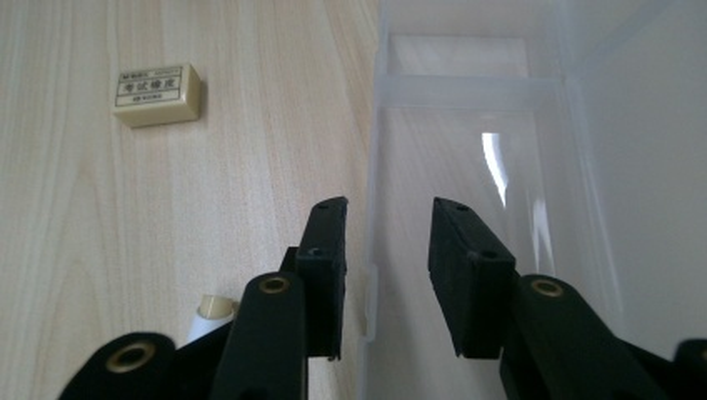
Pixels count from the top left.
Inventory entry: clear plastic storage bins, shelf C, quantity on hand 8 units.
Prompt: Range to pixel (87, 144) (mm)? Tell me briefly.
Response: 159mm or so.

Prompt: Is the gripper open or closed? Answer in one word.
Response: Open

Prompt: How far off is pixel (416, 150) from whoever took this picture (mm)? Answer in a sentence.
Response: I'd estimate 150mm.

Prompt: which one is more distant pixel (359, 355) or the eraser at (157, 94)
Answer in a sentence.
Response: The eraser at (157, 94), it's more distant.

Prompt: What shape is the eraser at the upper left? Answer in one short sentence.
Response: It is a rectangular block.

Prompt: Answer this for the image: pixel (492, 80) closer to the camera than pixel (182, 317)? Reply YES or NO.
Response: NO

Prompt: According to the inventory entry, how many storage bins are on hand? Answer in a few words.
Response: 8 units

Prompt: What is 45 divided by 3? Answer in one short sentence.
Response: 45 divided by 3 is 15.

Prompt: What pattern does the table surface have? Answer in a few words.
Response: Pale wood grain

